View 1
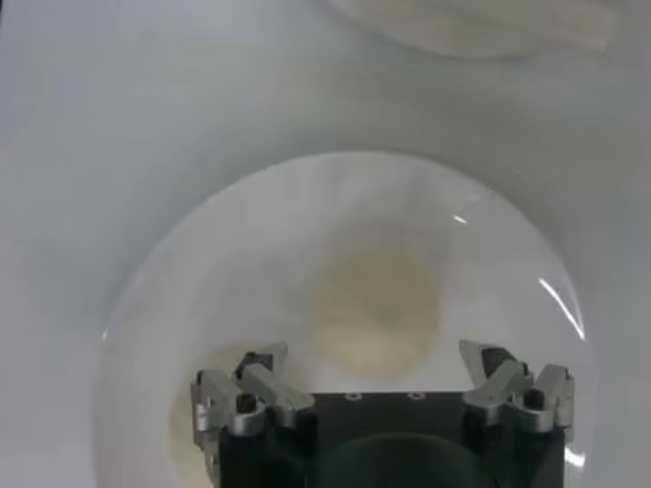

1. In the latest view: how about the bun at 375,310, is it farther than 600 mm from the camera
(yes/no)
no
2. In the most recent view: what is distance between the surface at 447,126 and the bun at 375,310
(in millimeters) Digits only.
130
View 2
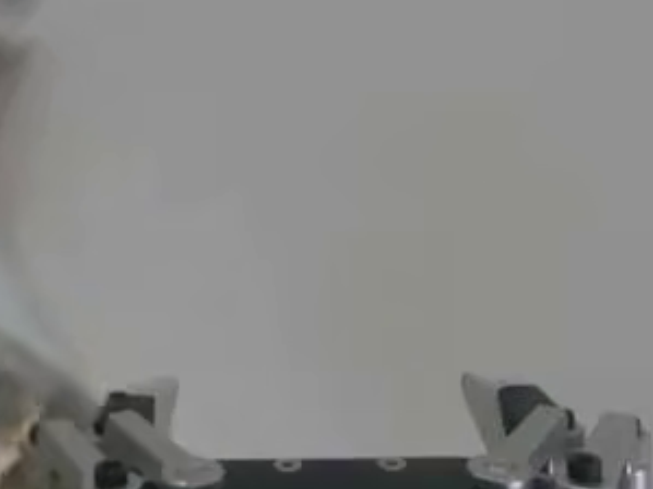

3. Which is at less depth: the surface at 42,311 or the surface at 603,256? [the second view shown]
surface at 603,256
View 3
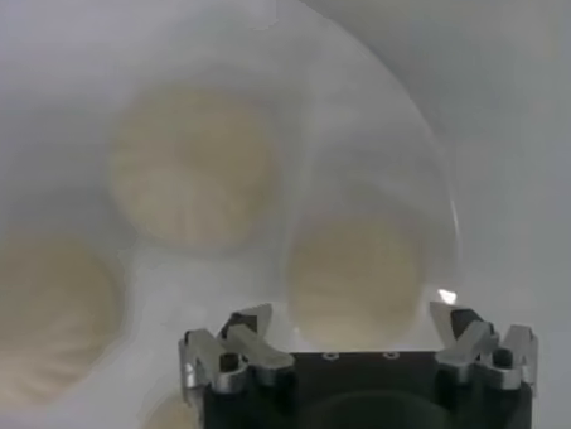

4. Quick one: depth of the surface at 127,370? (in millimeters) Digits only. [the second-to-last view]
746
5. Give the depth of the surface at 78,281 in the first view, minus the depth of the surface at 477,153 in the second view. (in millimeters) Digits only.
-297
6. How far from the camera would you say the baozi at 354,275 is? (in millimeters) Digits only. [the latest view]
245
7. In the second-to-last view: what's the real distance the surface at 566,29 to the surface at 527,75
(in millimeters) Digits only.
42
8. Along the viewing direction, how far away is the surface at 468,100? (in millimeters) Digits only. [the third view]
263
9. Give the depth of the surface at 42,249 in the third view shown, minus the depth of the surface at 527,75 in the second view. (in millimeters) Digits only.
-333
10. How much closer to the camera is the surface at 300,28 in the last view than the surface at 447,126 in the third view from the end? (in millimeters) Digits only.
54
